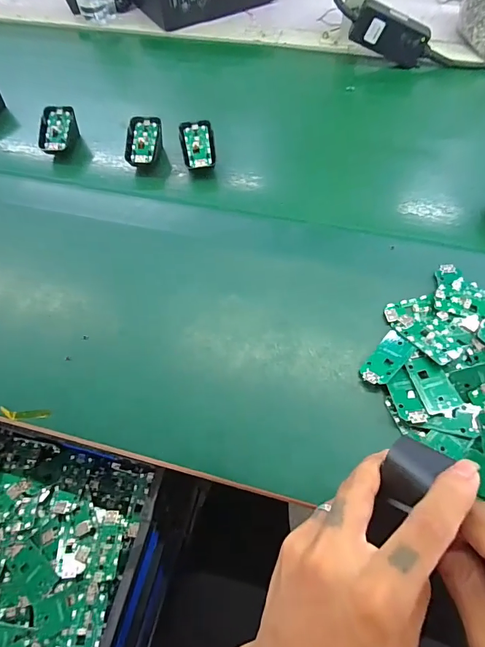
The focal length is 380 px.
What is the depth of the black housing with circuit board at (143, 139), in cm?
52.1
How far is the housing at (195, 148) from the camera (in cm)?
51.4
